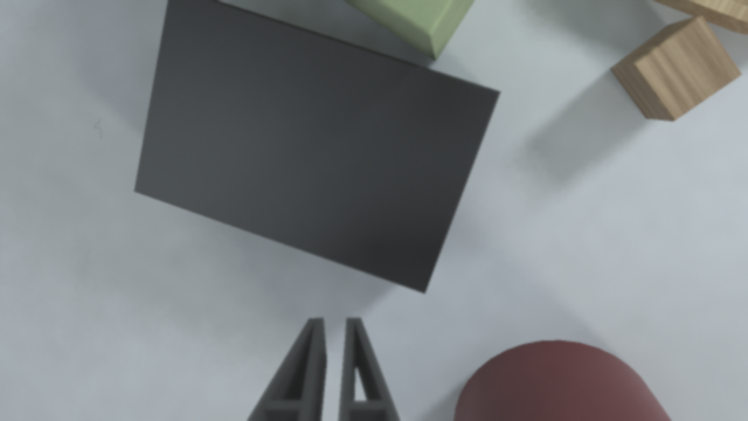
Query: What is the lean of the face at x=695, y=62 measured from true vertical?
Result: 90°
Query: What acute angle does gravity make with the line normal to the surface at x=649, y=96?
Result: 89°
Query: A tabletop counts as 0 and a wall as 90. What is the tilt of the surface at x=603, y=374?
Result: 90°
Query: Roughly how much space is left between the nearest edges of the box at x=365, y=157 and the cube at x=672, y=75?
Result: 39 millimeters
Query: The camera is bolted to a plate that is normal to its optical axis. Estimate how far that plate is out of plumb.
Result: 74°
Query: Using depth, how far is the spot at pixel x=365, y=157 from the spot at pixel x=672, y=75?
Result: 91 millimeters
